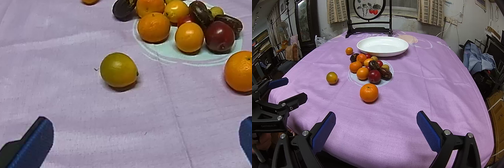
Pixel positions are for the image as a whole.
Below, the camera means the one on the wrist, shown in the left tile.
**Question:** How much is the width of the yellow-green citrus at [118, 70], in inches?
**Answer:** 1.5in.

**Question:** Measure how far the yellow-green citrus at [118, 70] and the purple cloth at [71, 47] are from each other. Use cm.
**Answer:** 10.7cm.

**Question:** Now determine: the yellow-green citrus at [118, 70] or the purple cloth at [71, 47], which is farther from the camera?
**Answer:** The purple cloth.

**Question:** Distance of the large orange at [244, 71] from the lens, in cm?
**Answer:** 22.5cm.

